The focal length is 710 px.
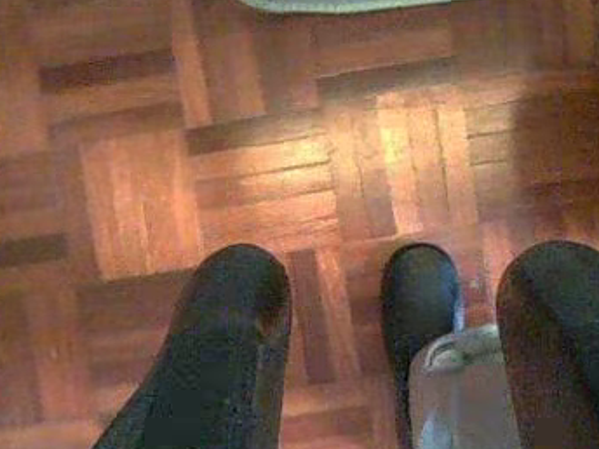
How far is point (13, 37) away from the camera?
0.648 m

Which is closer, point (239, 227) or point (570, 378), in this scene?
point (570, 378)

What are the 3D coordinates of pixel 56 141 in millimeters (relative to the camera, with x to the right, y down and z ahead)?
(-218, -74, 651)

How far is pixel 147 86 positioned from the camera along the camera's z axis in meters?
0.641

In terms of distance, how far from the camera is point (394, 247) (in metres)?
0.630

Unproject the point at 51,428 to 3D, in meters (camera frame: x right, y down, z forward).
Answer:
(-0.230, 0.191, 0.662)

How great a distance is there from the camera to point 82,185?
65.1cm

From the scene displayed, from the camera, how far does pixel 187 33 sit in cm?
63.4

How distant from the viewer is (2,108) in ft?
2.141

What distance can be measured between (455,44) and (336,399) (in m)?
0.333

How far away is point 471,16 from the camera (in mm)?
609

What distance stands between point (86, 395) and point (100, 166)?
212mm

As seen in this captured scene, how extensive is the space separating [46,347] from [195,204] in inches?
7.56

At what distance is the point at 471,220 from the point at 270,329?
564 mm

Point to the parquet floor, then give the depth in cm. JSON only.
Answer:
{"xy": [98, 166], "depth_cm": 64.9}

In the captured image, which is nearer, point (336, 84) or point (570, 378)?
point (570, 378)

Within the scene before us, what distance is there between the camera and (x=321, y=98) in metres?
0.628

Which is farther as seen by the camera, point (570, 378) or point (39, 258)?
point (39, 258)
